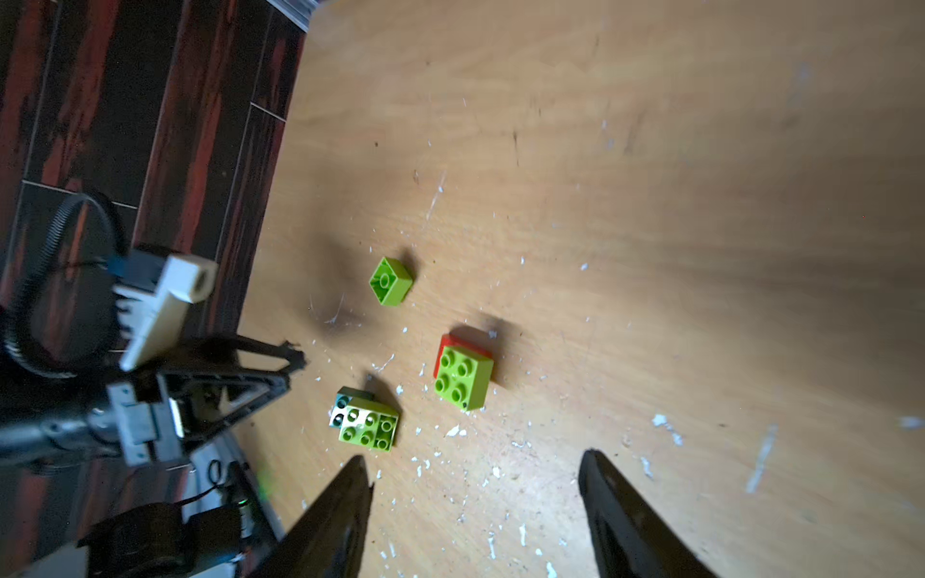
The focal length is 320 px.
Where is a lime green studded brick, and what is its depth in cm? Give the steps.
Pixel: (464, 376)
Endpoints: (438, 372), (487, 385)
Size in pixels = √((487 - 438)² + (385 - 372)²) = 51 px
True size ≈ 3.5 cm
Distance = focal length · true size / size in pixels = 320 · 3.5 / 51 = 22.0 cm
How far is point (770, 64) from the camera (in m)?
0.17
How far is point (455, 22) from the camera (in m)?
0.33
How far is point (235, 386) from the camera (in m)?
0.26
